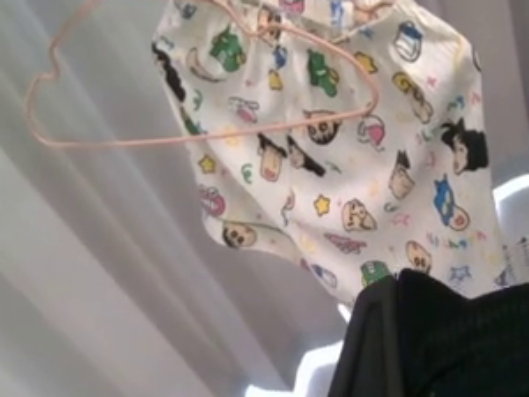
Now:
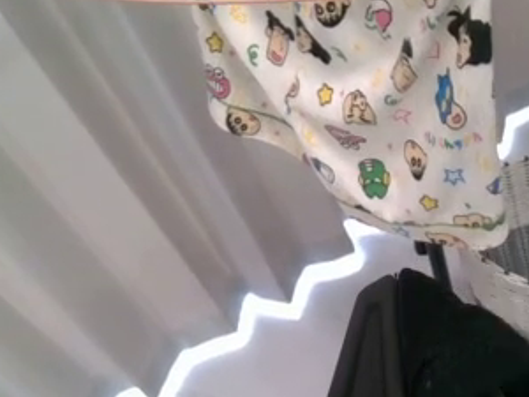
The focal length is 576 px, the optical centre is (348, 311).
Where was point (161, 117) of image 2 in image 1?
[158, 226]
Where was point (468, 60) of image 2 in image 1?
[465, 167]
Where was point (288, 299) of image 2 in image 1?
[290, 387]
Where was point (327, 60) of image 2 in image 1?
[321, 173]
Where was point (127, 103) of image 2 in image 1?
[125, 216]
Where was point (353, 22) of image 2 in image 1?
[346, 137]
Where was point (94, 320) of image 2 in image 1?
out of view
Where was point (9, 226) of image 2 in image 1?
[11, 347]
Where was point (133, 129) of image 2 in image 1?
[131, 240]
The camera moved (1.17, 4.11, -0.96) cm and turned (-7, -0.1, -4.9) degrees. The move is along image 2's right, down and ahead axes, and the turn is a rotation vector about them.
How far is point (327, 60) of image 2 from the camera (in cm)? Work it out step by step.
Match in image 1: (321, 173)
Lens distortion: small
Corrected for the turn = (321, 173) rotated by (7, 0.1, 4.9) degrees = (336, 94)
Disparity in y = 94 - 60 = 34 px
Pixels from centre = 94 - 311 = -217 px
Depth = (focal length * move down - pixels from centre * move ahead) / disparity = (576 * 4.11 - (-217) * (-0.96)) / 34 = (2367.36 - 208.32) / 34 = 2159.04 / 34 = 63.5 cm
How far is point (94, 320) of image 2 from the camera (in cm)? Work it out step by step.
Match in image 1: out of view, so can't triangulate
Depth by eye ~ 123.4 cm
